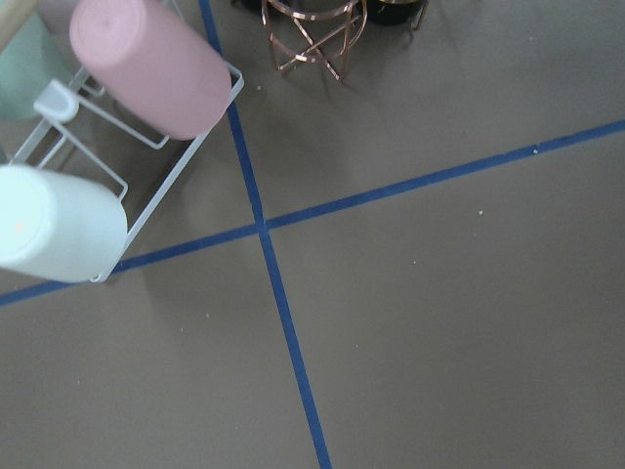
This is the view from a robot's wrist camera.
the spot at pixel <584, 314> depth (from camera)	408 mm
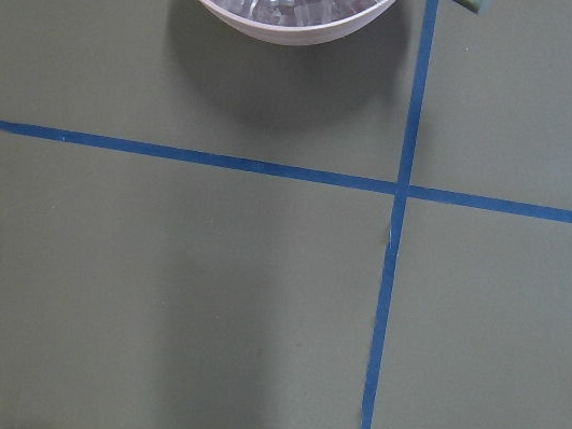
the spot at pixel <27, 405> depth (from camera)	413 mm
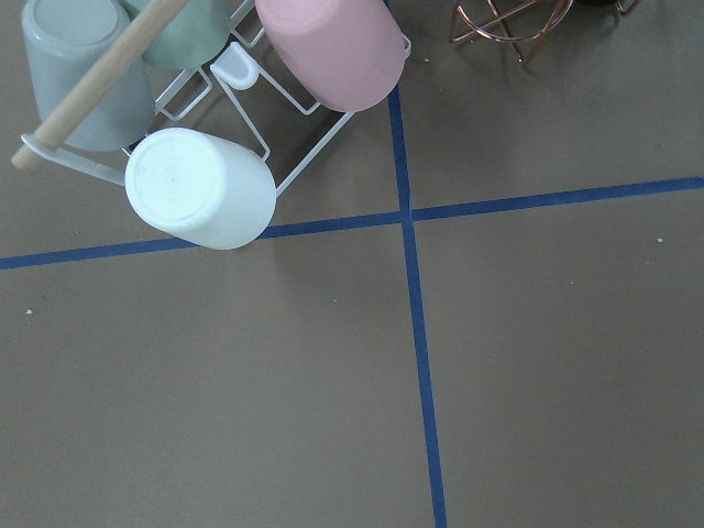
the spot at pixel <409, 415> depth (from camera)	427 mm
